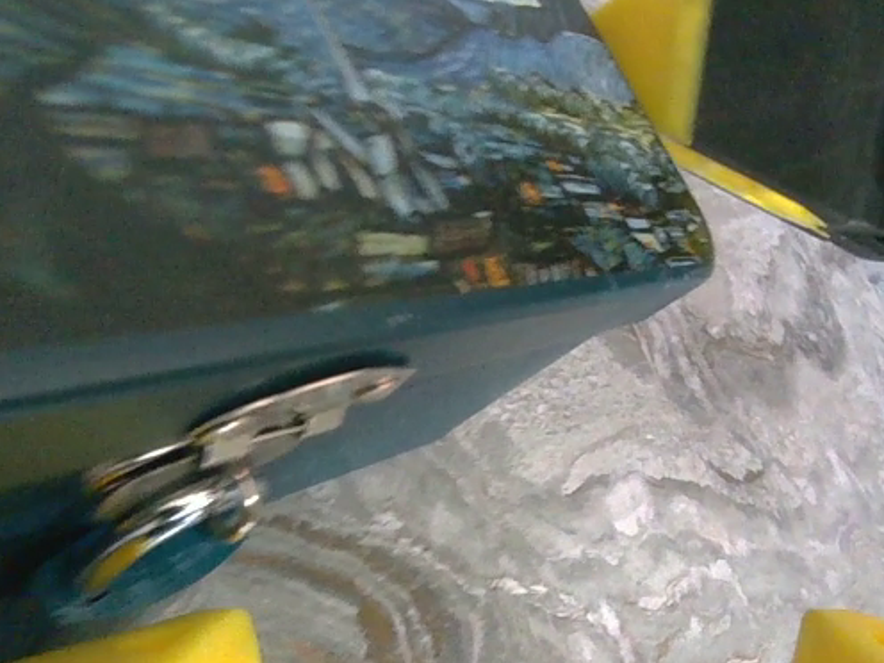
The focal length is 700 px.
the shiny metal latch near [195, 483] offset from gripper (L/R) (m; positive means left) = +0.034
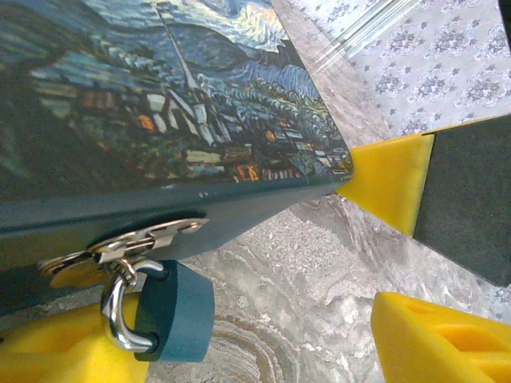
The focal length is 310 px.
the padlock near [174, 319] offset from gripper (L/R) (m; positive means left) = +0.022
